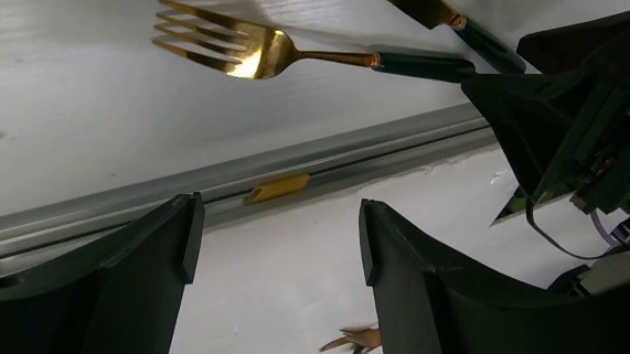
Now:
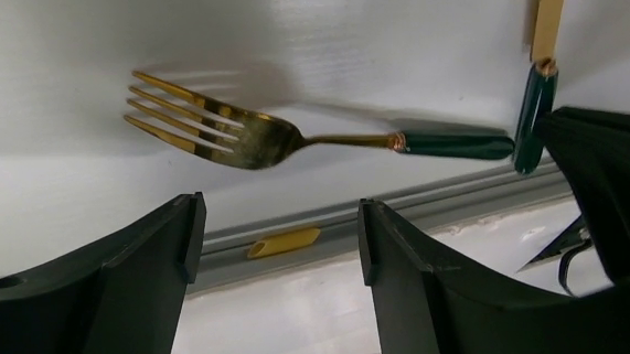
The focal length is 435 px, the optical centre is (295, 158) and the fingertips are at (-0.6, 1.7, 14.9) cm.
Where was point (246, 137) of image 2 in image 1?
[251, 46]
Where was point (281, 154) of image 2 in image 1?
[280, 64]
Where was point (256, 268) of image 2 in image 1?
[255, 210]
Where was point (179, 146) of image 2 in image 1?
[197, 61]
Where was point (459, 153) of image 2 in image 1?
[425, 73]
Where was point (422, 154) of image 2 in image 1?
[393, 72]
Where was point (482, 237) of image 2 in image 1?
[454, 178]
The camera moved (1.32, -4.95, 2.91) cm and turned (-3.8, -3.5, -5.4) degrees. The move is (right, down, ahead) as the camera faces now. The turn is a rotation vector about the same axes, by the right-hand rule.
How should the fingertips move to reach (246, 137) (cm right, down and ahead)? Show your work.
In image 1: (251, 46)
Lens distortion: small
With the camera's turn undone = (251, 46) rotated by (3.8, 3.5, 5.4) degrees = (289, 13)
Shift in y = 13 − 137 = -124 px
Pixels from centre = 13 − 158 = -145 px
Depth = (focal length × move down − pixels from centre × move ahead) ÷ shift = (435 × (-4.95) − (-145) × 2.91) ÷ (-124) = (-2153.25 − (-421.95)) ÷ (-124) = -1731.3 ÷ (-124) = 14.0 cm
Right of the camera = (x − centre x) × depth ÷ focal length = (246 − 295) × 14.0 ÷ 435 = -1.6 cm
Down from the camera = (y − centre y) × depth ÷ focal length = (137 − 158) × 14.0 ÷ 435 = -0.7 cm
Offset = (right, down, depth) − fingertips = (-1.6, -0.7, 14.0) − (-0.6, 1.7, 14.9) = (-1.0, -2.4, -0.9) cm
Between the fingers? no
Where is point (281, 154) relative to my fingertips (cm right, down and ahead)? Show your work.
In image 1: (280, 64)
Lens distortion: small
With the camera's turn undone = (280, 64) rotated by (3.8, 3.5, 5.4) degrees = (317, 34)
Shift in y = 34 − 154 = -120 px
Pixels from centre = 34 − 158 = -124 px
Depth = (focal length × move down − pixels from centre × move ahead) ÷ shift = (435 × (-4.95) − (-124) × 2.91) ÷ (-120) = (-2153.25 − (-360.84)) ÷ (-120) = -1792.41 ÷ (-120) = 14.9 cm
Right of the camera = (x − centre x) × depth ÷ focal length = (281 − 295) × 14.9 ÷ 435 = -0.5 cm
Down from the camera = (y − centre y) × depth ÷ focal length = (154 − 158) × 14.9 ÷ 435 = -0.1 cm
Offset = (right, down, depth) − fingertips = (-0.5, -0.1, 14.9) − (-0.6, 1.7, 14.9) = (0.1, -1.8, 0.0) cm
Between the fingers? maybe
